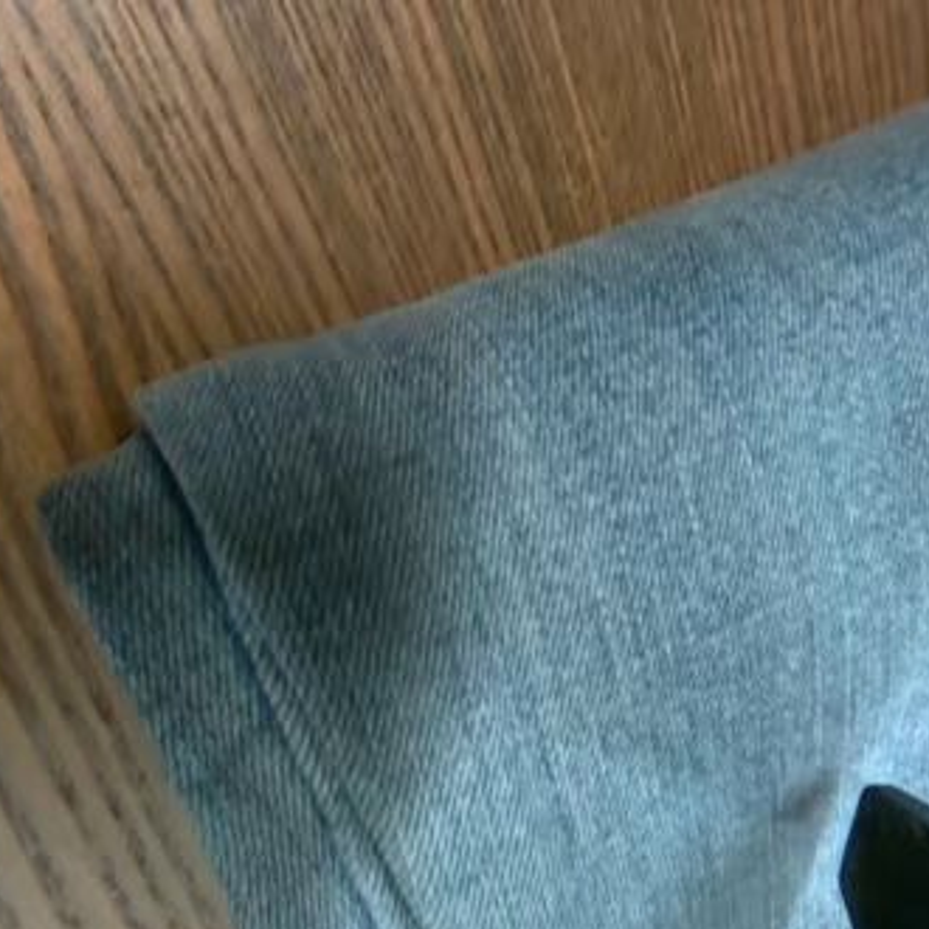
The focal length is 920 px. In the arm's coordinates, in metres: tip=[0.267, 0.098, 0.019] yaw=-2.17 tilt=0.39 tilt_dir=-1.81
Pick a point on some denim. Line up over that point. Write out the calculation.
Denim: pixel (592, 589)
Going straight down, the gripper lands at: (402, 832)
Error right in the image ≈ 0.017 m
Error up in the image ≈ 0.028 m
Image right, in the arm's axes = (cos(yaw), sin(yaw)) = (cos(-2.17), sin(-2.17)) = (-0.564, -0.826)
Image up, in the arm's axes = (-sin(yaw), cos(yaw)) = (0.826, -0.564)
Move = error right * image right + error up * image up = 0.017 * (-0.564, -0.826) + 0.028 * (0.826, -0.564) = (0.014, -0.030) m
Goal = tip + move = (0.267, 0.098) + (0.014, -0.030) = (0.281, 0.068) m
Distance to move = sqrt(0.014^2 + (-0.030)^2) = 0.033 m
Lined up before moving (within 0.02 m)? 0.033 >= 0.02, so no
